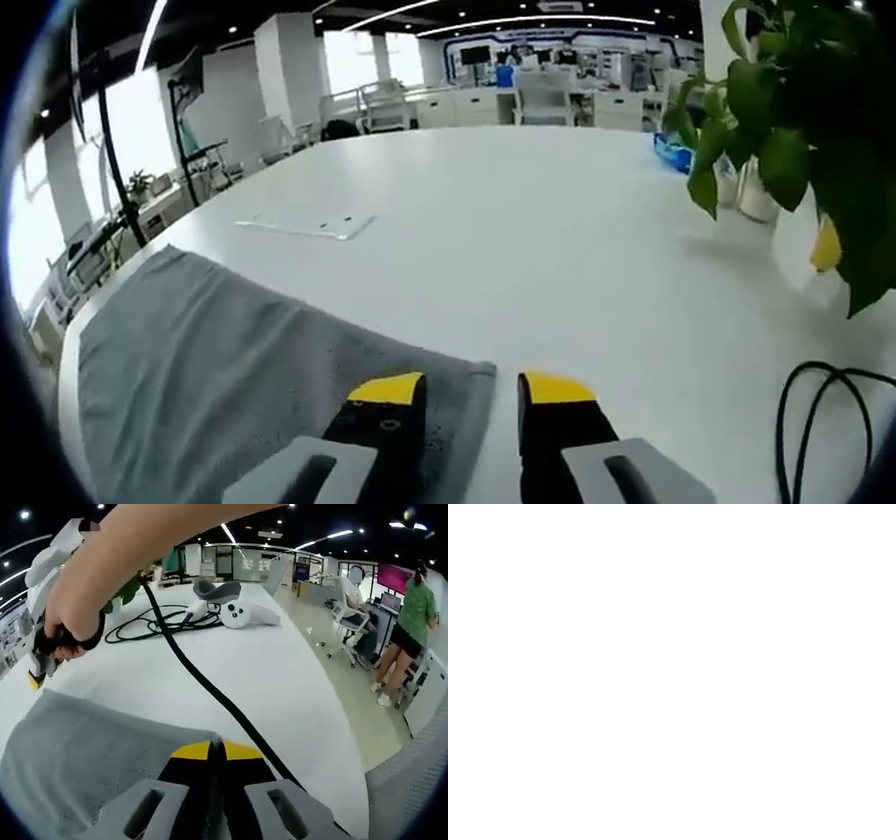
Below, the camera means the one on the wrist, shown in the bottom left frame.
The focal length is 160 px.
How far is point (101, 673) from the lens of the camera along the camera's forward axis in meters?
0.206

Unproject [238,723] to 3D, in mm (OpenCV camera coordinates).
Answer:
(14, 48, 146)

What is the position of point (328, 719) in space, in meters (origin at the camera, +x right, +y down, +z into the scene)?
(0.112, 0.052, 0.141)

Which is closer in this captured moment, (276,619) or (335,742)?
(335,742)

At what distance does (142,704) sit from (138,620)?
1.192 feet

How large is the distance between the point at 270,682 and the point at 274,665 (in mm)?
40

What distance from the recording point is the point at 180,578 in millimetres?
1472

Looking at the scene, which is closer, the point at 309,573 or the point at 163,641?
the point at 163,641

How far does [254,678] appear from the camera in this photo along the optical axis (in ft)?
0.659

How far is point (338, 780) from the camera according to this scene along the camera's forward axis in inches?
3.35

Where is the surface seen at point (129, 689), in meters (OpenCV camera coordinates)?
(-0.121, 0.023, 0.180)

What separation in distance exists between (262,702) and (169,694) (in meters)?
0.104

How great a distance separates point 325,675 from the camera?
0.664 feet

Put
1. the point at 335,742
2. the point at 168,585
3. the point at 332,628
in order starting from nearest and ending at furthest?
1. the point at 335,742
2. the point at 168,585
3. the point at 332,628

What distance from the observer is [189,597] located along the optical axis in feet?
2.206

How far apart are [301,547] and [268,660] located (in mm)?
6948

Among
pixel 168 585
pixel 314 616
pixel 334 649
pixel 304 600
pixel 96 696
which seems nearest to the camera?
pixel 96 696

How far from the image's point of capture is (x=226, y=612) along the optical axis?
0.330m

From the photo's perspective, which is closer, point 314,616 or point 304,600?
point 314,616

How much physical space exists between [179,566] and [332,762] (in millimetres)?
1777

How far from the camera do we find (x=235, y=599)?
471mm

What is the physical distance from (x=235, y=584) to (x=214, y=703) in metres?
0.407

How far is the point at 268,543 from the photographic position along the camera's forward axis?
4.492m
